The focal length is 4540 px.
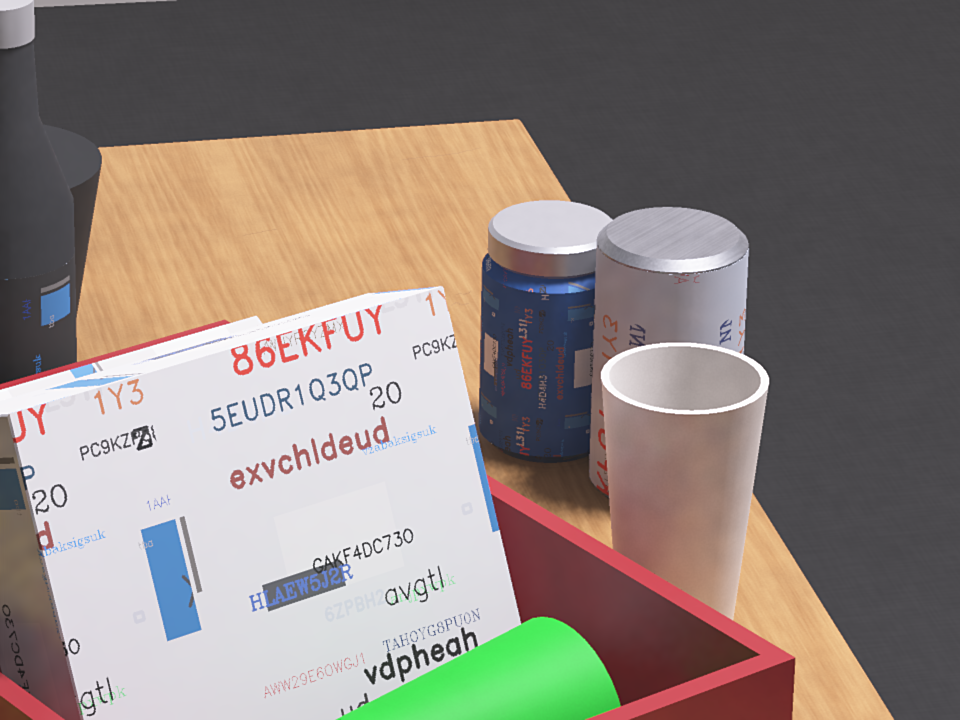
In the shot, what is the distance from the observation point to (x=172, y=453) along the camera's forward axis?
1.721 metres

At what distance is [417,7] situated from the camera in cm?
460.8

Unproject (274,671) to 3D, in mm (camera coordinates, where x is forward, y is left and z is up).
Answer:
(1742, 79, -120)

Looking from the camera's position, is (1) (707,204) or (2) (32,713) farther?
(1) (707,204)

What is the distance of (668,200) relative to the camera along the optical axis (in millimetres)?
4163

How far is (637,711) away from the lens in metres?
1.682

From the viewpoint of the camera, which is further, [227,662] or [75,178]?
[75,178]

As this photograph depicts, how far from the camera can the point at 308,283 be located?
7.266 ft

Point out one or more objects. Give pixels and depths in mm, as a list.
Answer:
- cup (683, 462): 1834 mm

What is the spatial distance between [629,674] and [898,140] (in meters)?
2.554

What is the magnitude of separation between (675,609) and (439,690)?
0.112m

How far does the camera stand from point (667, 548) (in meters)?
1.855

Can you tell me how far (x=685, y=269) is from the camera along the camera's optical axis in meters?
1.943

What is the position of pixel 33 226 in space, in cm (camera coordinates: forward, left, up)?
(192.4, 18.9, 5.7)

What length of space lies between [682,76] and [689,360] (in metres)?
2.581

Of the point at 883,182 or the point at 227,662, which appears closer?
the point at 227,662

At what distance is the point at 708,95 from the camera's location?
440.2 centimetres

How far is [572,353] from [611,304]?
5.5 cm
